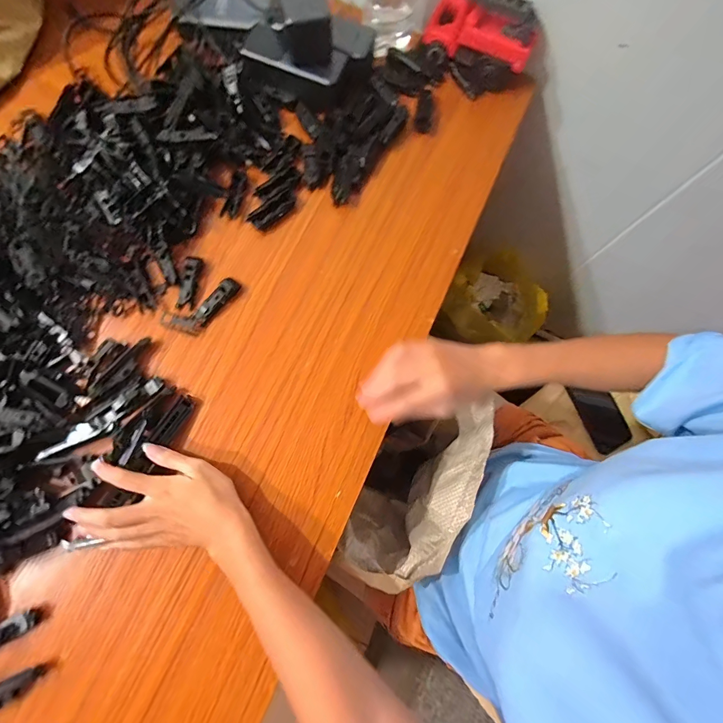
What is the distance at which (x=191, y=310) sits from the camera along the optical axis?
1.402 feet

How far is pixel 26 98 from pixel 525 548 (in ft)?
2.560

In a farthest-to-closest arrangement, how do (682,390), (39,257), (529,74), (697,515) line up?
(529,74) > (39,257) > (682,390) > (697,515)

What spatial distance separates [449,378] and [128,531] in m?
0.339

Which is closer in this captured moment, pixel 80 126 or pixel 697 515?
pixel 697 515

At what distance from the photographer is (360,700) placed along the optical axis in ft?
0.893

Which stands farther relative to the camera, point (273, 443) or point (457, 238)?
point (457, 238)

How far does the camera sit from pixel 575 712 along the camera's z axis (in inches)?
7.81

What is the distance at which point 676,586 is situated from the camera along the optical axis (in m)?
0.204

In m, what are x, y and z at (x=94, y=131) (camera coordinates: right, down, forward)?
(-0.315, -0.272, 0.434)

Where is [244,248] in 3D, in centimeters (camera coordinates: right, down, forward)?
(-14.2, -13.8, 44.7)

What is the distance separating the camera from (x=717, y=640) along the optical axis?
0.558 ft

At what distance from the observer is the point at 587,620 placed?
0.229 meters

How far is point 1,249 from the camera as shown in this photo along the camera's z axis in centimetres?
39.8

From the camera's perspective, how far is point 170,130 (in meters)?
0.427

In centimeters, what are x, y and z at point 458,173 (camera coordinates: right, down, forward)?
(13.8, -26.9, 52.5)

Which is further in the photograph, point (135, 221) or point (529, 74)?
point (529, 74)

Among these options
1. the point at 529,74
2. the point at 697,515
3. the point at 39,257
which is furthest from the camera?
the point at 529,74

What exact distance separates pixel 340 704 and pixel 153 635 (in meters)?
0.215

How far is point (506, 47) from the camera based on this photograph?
1.576 ft

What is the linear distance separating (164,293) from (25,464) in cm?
22.1

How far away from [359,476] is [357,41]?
21.36 inches

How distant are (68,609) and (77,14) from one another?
767 mm
